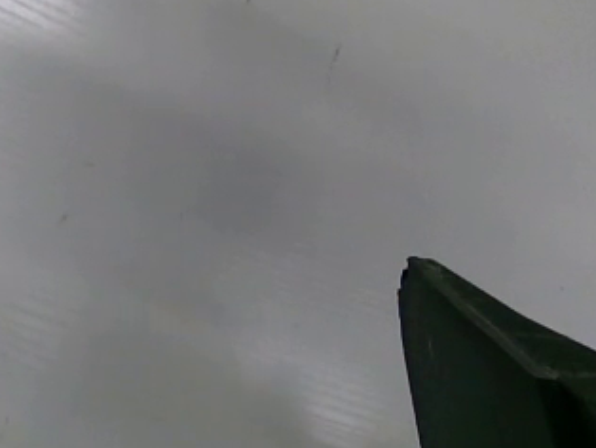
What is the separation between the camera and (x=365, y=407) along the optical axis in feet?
1.24

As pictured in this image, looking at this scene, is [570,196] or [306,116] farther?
[570,196]

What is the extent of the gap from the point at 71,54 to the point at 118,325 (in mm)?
123

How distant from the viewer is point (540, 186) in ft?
1.20

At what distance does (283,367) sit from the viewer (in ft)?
1.19

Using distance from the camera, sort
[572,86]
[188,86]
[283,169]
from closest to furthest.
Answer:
[188,86], [283,169], [572,86]

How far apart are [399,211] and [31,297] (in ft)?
0.56

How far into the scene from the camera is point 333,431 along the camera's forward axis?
0.38m

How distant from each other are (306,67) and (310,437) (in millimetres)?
181

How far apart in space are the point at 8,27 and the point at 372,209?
0.18 m

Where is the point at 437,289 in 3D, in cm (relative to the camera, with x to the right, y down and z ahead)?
(2.2, 1.0, 12.3)

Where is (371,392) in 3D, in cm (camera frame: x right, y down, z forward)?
(3.5, 8.2, 37.7)

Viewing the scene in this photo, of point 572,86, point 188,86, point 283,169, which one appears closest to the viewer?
point 188,86

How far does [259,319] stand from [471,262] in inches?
4.16

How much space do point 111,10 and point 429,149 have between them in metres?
0.15

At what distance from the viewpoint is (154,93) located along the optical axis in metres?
0.31

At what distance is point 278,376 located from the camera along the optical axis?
0.36m

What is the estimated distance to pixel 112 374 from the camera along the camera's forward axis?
340 mm

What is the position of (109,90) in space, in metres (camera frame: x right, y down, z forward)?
(-0.079, -0.056, 0.302)

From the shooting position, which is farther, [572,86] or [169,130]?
[572,86]

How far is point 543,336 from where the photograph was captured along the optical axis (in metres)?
0.10

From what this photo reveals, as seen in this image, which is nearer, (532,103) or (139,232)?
(139,232)

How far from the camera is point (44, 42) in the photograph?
0.29 meters
